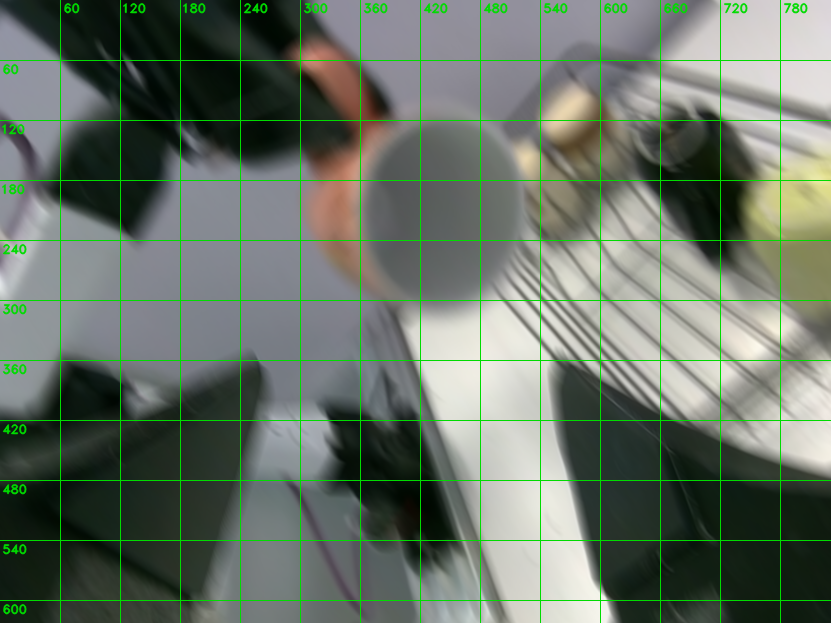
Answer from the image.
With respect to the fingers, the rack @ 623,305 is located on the right.
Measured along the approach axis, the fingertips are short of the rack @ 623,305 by 26 cm.
